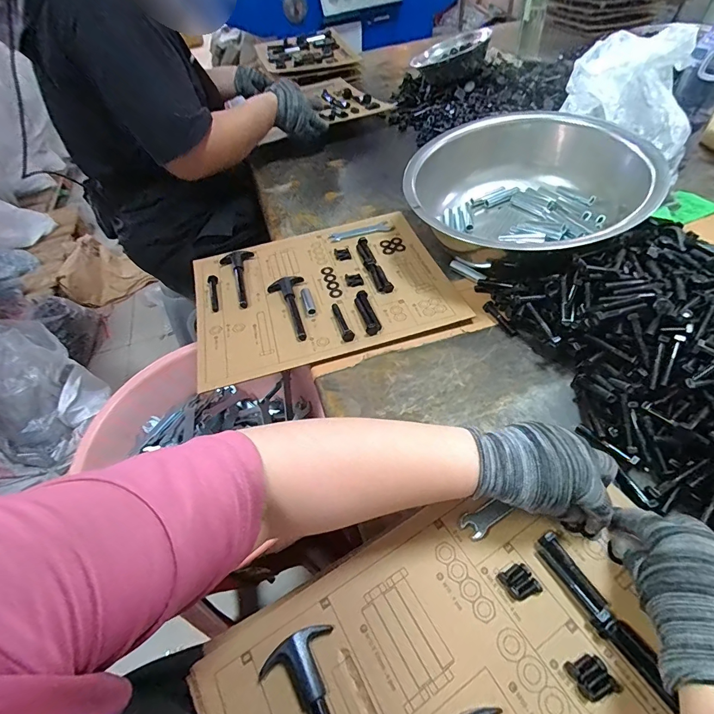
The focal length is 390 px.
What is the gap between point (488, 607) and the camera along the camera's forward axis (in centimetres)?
31.0

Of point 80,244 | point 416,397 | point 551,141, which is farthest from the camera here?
point 80,244

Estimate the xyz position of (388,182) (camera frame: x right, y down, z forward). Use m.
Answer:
(0.068, -0.373, 0.832)

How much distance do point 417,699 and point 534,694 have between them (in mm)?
83

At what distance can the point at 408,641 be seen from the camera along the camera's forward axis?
30.0 centimetres

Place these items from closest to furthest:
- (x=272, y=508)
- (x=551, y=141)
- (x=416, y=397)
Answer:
(x=272, y=508) < (x=416, y=397) < (x=551, y=141)

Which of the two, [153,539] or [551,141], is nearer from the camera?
[153,539]

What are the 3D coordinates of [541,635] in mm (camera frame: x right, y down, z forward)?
(141, 212, 296)

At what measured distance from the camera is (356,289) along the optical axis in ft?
1.960

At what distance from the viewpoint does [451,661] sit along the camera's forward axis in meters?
0.290

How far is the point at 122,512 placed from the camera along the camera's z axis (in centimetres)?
18.8

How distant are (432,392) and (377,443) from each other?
209 millimetres

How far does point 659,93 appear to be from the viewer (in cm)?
63.2

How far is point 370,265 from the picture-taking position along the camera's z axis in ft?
2.062

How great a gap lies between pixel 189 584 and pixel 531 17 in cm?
173.0

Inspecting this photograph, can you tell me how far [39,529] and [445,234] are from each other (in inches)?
22.51

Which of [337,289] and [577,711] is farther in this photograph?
[337,289]

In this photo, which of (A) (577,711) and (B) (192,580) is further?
(A) (577,711)

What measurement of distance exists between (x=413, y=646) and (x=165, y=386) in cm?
54.8

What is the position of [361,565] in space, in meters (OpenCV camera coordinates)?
(0.003, 0.178, 0.333)

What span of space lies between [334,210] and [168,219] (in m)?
0.377

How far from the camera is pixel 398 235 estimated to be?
2.278 feet

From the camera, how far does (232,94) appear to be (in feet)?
3.575
